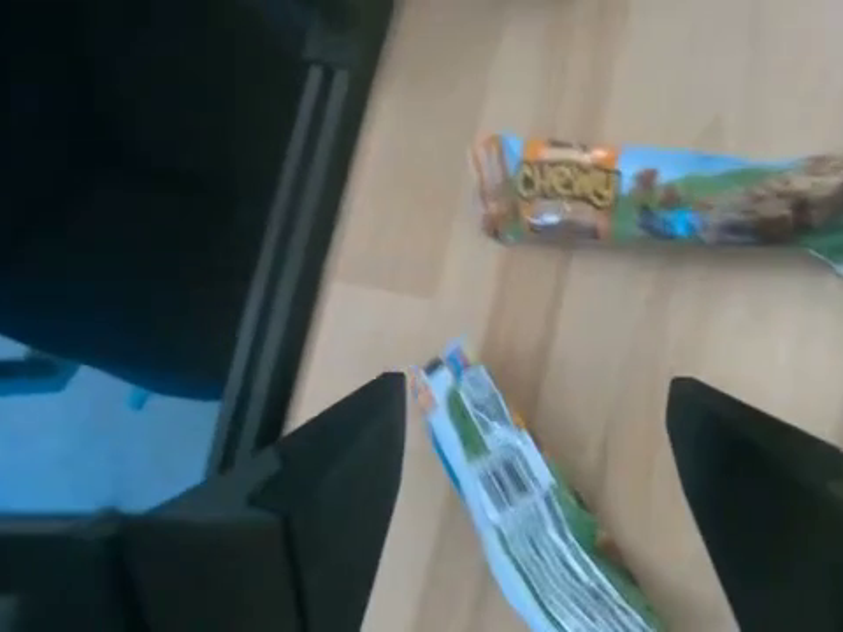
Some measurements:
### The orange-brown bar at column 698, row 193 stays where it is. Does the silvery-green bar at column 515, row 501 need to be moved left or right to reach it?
right

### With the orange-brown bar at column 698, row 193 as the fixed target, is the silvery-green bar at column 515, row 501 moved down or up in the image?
up

